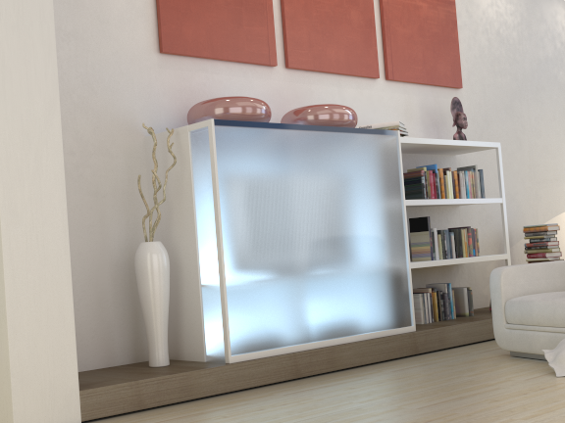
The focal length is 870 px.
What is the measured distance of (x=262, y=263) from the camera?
5.12 m

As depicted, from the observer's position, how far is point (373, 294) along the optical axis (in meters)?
5.76

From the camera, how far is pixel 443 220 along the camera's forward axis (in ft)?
24.5

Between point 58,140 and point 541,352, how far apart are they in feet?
10.2

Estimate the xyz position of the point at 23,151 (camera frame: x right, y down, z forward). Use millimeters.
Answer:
(-1238, -288, 4105)

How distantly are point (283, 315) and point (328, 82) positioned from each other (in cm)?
218

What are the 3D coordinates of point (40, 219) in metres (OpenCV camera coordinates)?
(-1.16, 0.04, 4.13)

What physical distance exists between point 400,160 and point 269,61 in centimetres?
116

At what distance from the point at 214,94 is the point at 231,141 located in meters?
0.93

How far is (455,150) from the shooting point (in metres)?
7.26

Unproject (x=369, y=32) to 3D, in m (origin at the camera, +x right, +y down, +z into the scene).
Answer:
(0.69, -1.42, 6.97)

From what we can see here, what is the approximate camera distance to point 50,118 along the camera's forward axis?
4221mm

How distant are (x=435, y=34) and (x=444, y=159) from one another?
1.07m

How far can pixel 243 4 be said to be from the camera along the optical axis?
19.9ft

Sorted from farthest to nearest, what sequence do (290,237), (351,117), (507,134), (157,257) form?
(507,134)
(351,117)
(290,237)
(157,257)

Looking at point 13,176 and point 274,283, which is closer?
point 13,176

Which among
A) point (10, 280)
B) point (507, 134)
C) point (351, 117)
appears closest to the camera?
point (10, 280)

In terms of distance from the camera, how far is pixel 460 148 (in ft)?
23.4

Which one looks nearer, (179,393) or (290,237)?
(179,393)

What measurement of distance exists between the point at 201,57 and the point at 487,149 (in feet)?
9.22

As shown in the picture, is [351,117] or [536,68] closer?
[351,117]

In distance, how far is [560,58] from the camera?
29.7 feet

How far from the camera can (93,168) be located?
17.0ft
